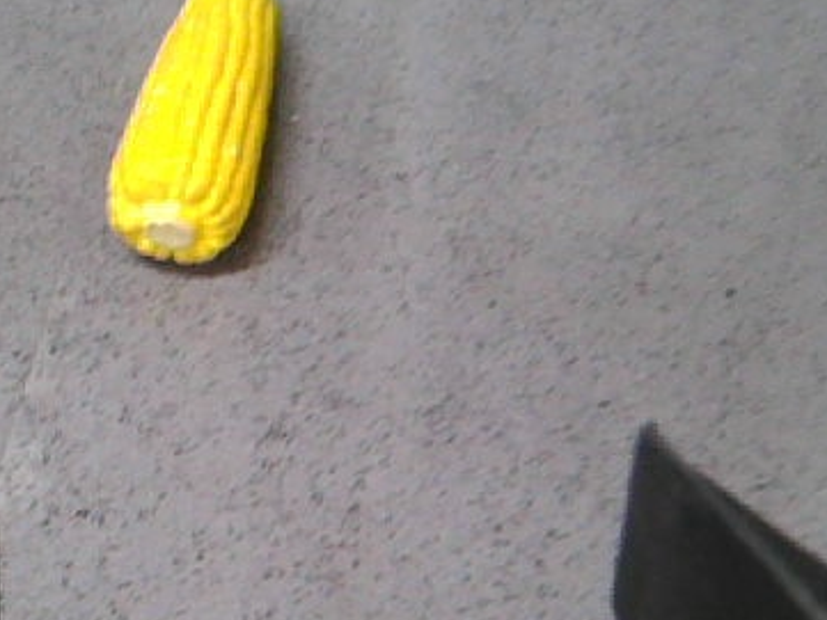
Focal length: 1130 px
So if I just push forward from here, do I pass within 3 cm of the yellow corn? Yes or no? no
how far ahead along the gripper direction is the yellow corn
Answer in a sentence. The yellow corn is 27.2 cm ahead.
